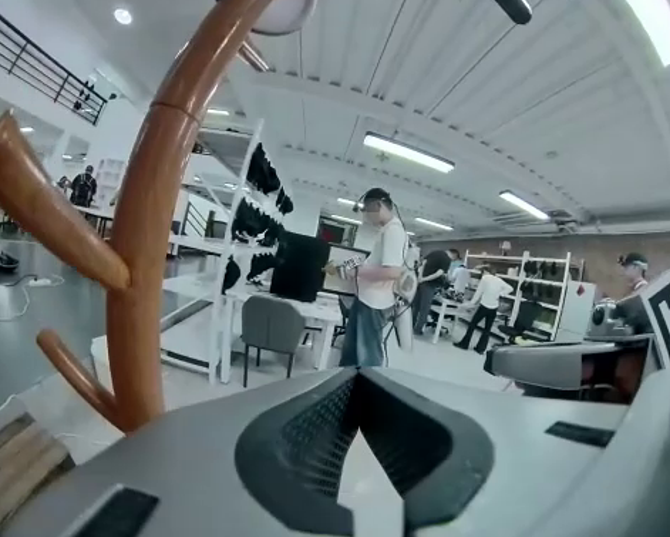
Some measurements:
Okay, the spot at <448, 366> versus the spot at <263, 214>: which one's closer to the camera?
spot at <263, 214>
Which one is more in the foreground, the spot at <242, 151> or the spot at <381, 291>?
spot at <381, 291>
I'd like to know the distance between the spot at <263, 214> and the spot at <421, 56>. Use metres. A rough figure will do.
2.0
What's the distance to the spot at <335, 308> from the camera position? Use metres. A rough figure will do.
1.6
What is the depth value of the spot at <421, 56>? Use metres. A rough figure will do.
1.2
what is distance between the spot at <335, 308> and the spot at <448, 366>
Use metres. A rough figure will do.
2.0
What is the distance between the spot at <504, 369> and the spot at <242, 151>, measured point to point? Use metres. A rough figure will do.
2.2
